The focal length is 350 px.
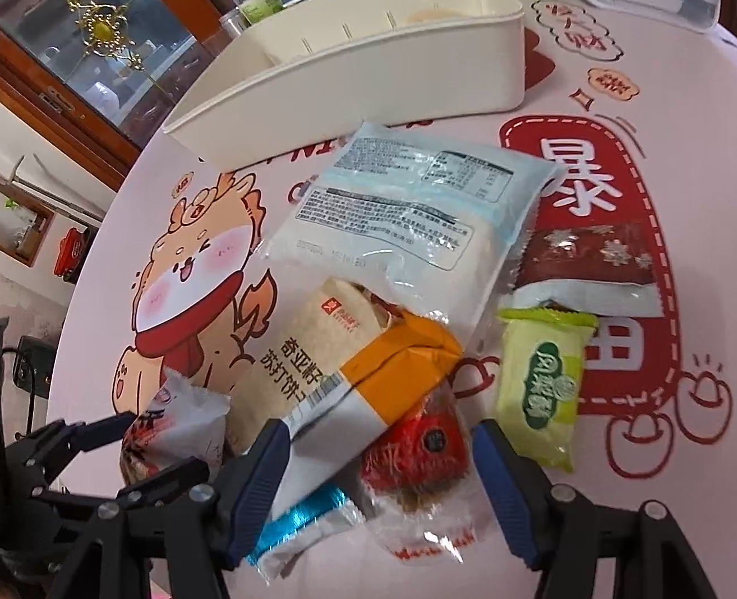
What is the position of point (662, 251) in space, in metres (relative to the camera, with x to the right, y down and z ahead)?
(0.164, -0.033, 0.140)

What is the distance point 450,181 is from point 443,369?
9.8cm

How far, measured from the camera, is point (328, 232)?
186mm

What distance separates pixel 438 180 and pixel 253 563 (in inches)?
9.12

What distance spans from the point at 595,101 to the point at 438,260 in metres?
0.210

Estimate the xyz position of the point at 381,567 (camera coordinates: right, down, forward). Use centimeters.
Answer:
(0.5, 13.1, 13.1)

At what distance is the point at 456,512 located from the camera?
124 mm

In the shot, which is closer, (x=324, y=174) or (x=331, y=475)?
(x=331, y=475)

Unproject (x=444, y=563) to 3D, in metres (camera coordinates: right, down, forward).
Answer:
(0.035, 0.123, 0.122)

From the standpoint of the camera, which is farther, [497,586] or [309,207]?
[309,207]

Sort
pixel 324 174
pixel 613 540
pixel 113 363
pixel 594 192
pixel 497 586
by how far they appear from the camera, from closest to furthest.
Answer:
pixel 613 540 → pixel 497 586 → pixel 594 192 → pixel 324 174 → pixel 113 363

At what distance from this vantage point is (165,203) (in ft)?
1.190

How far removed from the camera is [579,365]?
0.126m

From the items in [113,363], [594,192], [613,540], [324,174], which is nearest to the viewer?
[613,540]

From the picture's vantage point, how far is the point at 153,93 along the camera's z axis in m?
1.130

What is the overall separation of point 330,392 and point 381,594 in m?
0.110

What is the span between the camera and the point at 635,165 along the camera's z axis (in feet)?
0.541

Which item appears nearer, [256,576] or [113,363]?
[256,576]

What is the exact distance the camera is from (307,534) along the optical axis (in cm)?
13.5

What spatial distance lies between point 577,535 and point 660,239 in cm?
17.6

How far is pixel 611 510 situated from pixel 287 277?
21.5cm

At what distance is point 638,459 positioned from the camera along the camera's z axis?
0.108 meters

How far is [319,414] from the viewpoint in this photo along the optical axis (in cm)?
13.3
